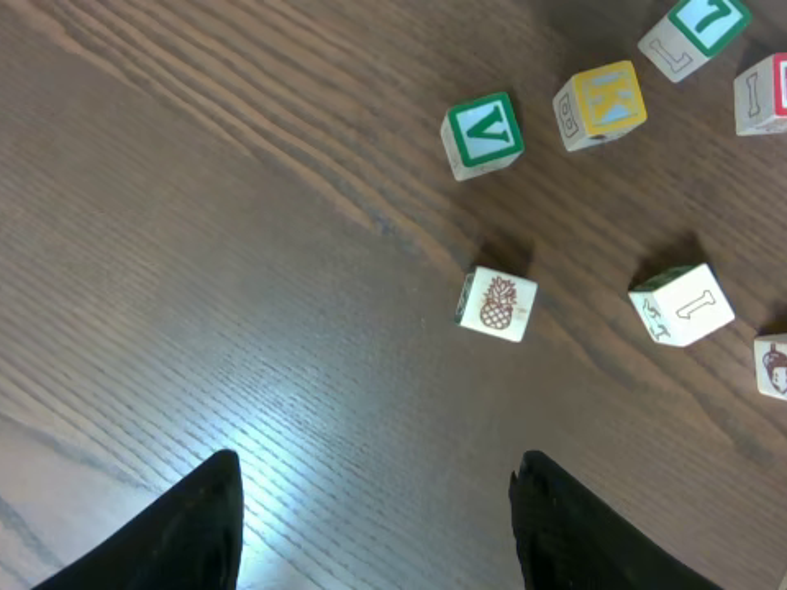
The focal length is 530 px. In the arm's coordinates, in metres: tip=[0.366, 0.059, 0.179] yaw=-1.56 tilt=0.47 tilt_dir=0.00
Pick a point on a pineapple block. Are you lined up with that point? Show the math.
Pineapple block: pixel (499, 304)
Spot straight below the gripper: (369, 366)
Gap right in the picture ≈ 0.061 m
Gap up in the picture ≈ 0.033 m
Picture right, in the arm's axes = (cos(yaw), sin(yaw)) = (cos(-1.56), sin(-1.56)) = (0.011, -1.000)
Picture up, in the arm's axes = (-sin(yaw), cos(yaw)) = (1.000, 0.011)
Move = gap right * picture right + gap up * picture up = 0.061 * (0.011, -1.000) + 0.033 * (1.000, 0.011) = (0.034, -0.061) m
New position = tip + move = (0.366, 0.059) + (0.034, -0.061) = (0.400, -0.002) m
Length of the move = sqrt(0.034^2 + (-0.061)^2) = 0.070 m
Lined up (within 0.02 m)? 0.070 >= 0.02, so no
